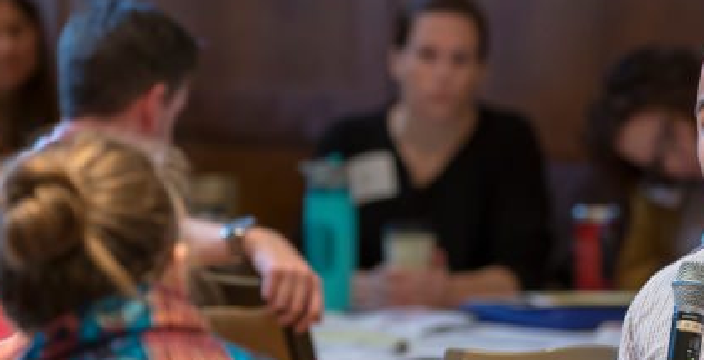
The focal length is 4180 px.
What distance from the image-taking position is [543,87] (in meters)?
14.1

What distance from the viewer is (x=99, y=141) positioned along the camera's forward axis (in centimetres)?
458

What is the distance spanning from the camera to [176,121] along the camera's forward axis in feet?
51.4

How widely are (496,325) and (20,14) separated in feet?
13.2

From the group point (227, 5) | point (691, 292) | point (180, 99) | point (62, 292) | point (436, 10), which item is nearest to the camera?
point (62, 292)

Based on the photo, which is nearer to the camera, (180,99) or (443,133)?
(180,99)

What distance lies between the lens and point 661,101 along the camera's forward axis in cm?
1187

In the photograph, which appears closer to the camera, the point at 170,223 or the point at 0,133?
the point at 170,223

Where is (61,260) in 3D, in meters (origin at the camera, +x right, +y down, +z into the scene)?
(-0.30, 0.08, 4.37)

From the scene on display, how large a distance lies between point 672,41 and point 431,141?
121cm

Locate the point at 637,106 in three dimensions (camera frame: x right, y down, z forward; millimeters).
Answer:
(816, -211, 11919)

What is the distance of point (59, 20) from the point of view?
16.0 meters

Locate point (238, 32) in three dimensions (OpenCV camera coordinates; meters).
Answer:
(-0.41, -0.54, 15.39)

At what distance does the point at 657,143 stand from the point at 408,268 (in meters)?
1.05

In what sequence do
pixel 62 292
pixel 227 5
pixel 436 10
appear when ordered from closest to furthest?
pixel 62 292, pixel 436 10, pixel 227 5

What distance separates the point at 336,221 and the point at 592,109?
3.65 feet

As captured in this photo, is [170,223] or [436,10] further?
[436,10]

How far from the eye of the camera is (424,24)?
12.2 m

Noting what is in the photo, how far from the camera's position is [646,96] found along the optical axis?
1192cm

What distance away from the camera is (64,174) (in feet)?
14.6

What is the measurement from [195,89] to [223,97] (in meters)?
0.16

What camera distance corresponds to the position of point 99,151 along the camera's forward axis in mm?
4526

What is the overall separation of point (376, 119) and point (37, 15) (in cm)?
173
